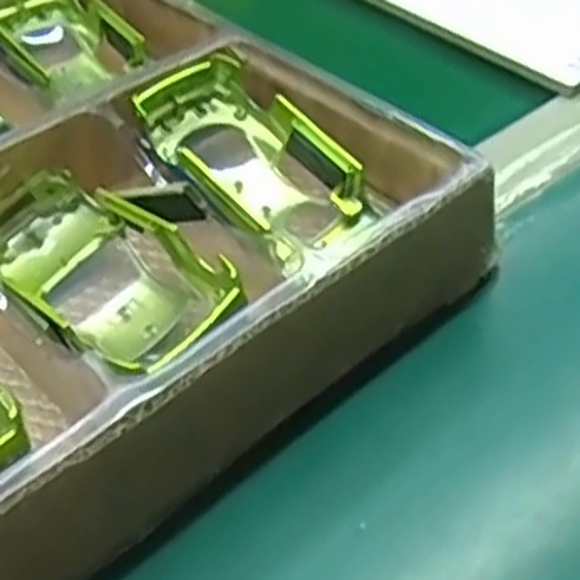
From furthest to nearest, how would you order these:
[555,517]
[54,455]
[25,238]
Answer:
[25,238], [555,517], [54,455]

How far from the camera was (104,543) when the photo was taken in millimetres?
294

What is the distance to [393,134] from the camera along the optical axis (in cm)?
38.8

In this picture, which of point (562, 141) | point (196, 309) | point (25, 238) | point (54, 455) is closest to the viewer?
point (54, 455)

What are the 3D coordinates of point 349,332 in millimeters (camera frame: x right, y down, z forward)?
(21, 15, 335)

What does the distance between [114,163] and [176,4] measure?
0.102 m

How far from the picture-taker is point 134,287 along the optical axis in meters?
0.375

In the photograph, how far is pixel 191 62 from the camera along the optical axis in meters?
0.422

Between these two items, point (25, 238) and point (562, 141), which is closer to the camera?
point (25, 238)

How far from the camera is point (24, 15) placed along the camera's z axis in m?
0.513

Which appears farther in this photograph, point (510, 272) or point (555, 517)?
point (510, 272)

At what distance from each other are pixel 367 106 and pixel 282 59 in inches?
2.17

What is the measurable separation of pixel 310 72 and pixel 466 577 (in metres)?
0.221

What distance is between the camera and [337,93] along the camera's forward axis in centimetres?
40.3

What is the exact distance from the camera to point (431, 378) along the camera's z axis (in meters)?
0.358

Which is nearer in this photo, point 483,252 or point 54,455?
point 54,455

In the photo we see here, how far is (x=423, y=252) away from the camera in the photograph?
343 mm

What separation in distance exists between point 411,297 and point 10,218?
170 millimetres

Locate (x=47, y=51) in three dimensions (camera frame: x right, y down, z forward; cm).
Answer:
(-12.9, -12.8, 51.0)

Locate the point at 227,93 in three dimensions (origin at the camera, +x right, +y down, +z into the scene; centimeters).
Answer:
(-2.8, -8.8, 42.4)

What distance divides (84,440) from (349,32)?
350 millimetres

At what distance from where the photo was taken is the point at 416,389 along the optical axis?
35.3 centimetres

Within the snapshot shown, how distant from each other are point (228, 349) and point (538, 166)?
0.677ft
